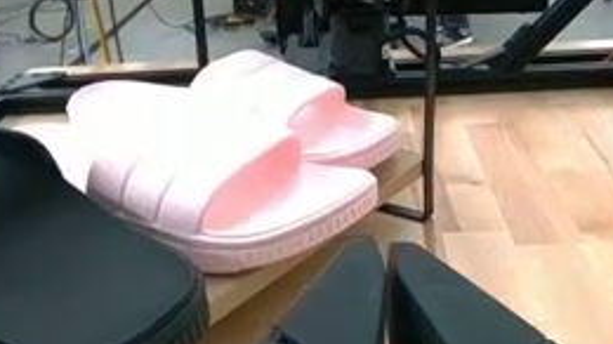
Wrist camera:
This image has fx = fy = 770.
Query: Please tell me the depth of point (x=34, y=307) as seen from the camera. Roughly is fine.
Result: 329 mm.
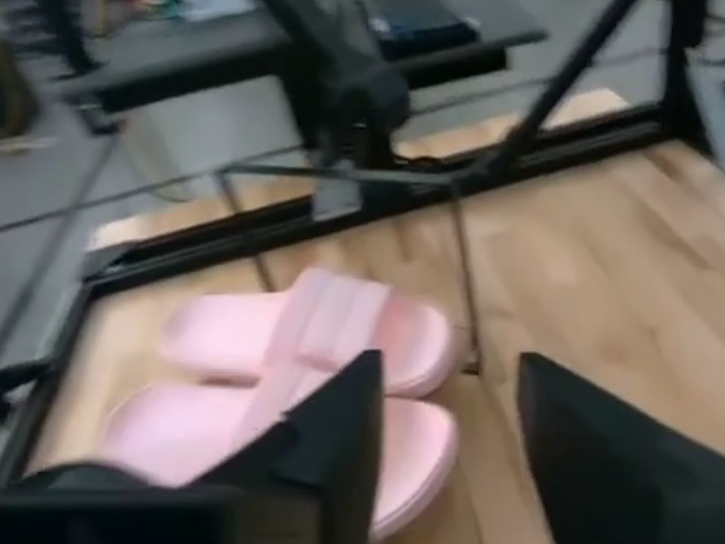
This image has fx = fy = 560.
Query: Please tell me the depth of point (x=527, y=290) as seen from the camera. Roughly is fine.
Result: 515 mm.
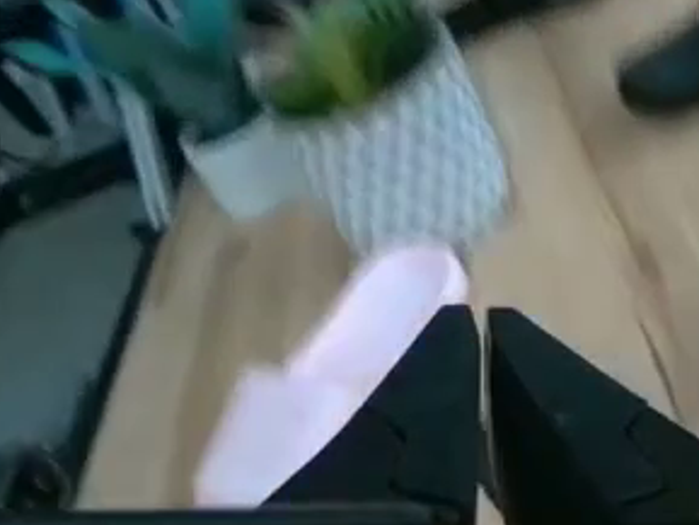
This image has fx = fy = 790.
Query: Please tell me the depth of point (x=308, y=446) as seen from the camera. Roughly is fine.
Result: 390 mm.
